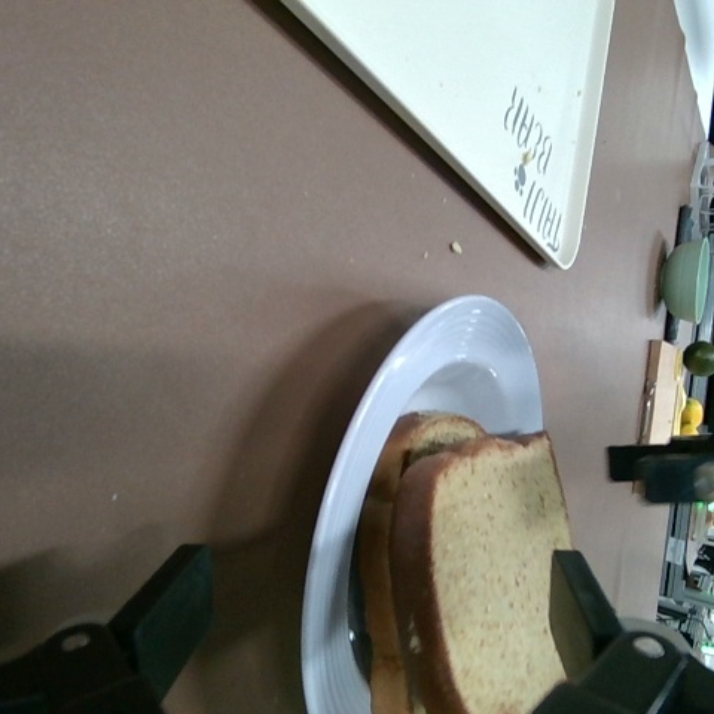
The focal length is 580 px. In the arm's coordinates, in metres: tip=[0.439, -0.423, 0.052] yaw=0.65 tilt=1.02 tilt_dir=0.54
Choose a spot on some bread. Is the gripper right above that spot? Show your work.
Bread: at (481, 519)
Spot straight below the gripper: (235, 532)
Error right in the picture ≈ 0.079 m
Error up in the picture ≈ -0.015 m (measured in the arm's xy plane; from this camera angle, the point appears above the landing spot)
Picture right, in the arm's axes = (cos(yaw), sin(yaw)) = (cos(0.65), sin(0.65)) = (0.796, 0.605)
Picture up, in the arm's axes = (-sin(yaw), cos(yaw)) = (-0.605, 0.796)
Move = error right × picture right + error up × picture up = 0.079 × (0.796, 0.605) + (-0.015) × (-0.605, 0.796) = (0.072, 0.036) m
Target = tip + move = (0.439, -0.423) + (0.072, 0.036) = (0.511, -0.387) m
Length of the move = √(0.072² + 0.036²) = 0.080 m
Lined up (within 0.02 m)? 0.080 ≥ 0.02, so no
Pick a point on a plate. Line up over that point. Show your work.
Plate: at (464, 360)
Spot straight below the gripper: (235, 532)
Error right in the picture ≈ 0.119 m
Error up in the picture ≈ 0.043 m
Picture right, in the arm's axes = (cos(yaw), sin(yaw)) = (cos(0.65), sin(0.65)) = (0.796, 0.605)
Picture up, in the arm's axes = (-sin(yaw), cos(yaw)) = (-0.605, 0.796)
Move = error right × picture right + error up × picture up = 0.119 × (0.796, 0.605) + 0.043 × (-0.605, 0.796) = (0.069, 0.106) m
Target = tip + move = (0.439, -0.423) + (0.069, 0.106) = (0.508, -0.317) m
Length of the move = √(0.069² + 0.106²) = 0.126 m
Already lined up (within 0.02 m)? 0.126 ≥ 0.02, so no
